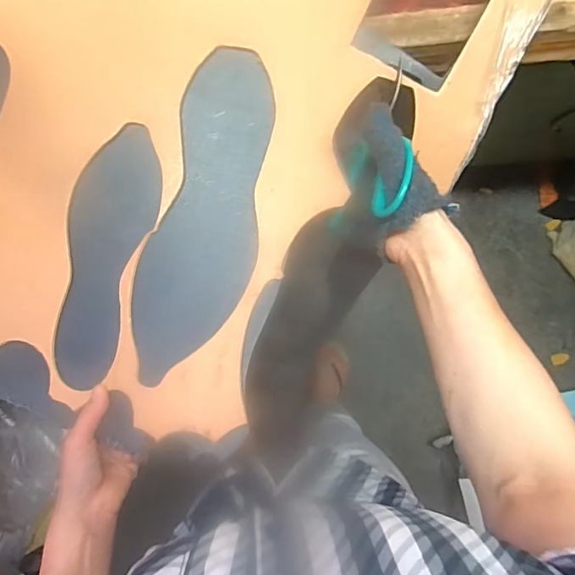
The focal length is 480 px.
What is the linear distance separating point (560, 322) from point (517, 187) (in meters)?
0.392

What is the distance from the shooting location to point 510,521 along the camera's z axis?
0.327m

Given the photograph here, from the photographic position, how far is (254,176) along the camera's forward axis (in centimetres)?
43.5

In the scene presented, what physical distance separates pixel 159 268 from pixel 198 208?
2.59 inches

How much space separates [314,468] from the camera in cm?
54.0

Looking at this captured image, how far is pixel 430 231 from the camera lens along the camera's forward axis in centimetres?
39.4

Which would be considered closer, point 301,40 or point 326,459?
point 301,40

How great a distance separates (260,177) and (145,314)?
0.162m

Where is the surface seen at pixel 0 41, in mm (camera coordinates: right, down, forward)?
(-269, -229, 426)

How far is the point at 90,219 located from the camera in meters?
0.441

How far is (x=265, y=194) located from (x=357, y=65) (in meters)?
0.136

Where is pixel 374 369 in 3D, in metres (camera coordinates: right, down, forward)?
(0.224, 0.222, 1.312)

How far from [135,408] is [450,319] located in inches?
10.57

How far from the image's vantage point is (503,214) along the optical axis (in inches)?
55.78

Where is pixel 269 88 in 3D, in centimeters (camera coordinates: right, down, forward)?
(-1.9, -17.7, 43.7)

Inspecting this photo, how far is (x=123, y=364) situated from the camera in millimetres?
414

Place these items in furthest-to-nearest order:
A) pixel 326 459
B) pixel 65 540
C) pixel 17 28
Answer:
pixel 326 459 > pixel 17 28 > pixel 65 540

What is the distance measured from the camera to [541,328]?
4.704 ft

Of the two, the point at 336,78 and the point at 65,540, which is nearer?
the point at 65,540

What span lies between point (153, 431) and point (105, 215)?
0.207 meters

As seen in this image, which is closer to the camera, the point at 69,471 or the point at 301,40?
the point at 69,471

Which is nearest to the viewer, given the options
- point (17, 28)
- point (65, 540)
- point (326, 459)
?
point (65, 540)

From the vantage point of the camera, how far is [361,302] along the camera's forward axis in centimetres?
132.0
